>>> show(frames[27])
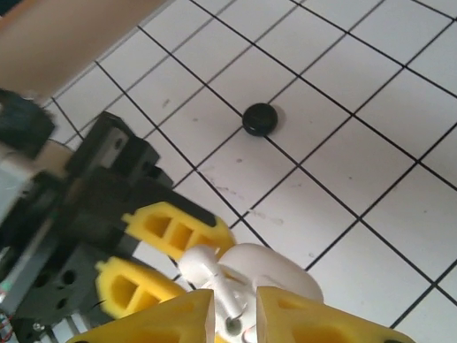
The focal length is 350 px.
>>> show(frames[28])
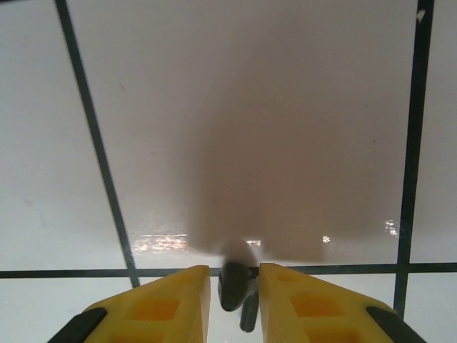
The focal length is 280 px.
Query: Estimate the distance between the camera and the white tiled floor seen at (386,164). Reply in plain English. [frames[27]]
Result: About 0.423 meters from the camera.
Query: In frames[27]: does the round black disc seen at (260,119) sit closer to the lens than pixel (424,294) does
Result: No
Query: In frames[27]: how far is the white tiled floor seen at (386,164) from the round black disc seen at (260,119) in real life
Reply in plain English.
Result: Straight line: 0.169 meters.
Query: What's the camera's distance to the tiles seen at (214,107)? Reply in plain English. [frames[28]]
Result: The depth is 0.087 meters.
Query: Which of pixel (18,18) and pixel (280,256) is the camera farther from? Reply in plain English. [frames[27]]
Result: Pixel (18,18), by depth.
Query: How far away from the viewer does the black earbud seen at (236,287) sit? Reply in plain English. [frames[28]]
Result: It's about 0.096 meters away.
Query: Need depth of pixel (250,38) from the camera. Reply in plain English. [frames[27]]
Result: I'd say 0.558 meters.
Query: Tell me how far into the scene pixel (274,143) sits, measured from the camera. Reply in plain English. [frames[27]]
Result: 0.473 meters from the camera.
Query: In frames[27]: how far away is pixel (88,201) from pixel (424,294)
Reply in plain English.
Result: Straight line: 0.357 meters.
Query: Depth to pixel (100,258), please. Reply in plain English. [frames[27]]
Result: Approximately 0.142 meters.
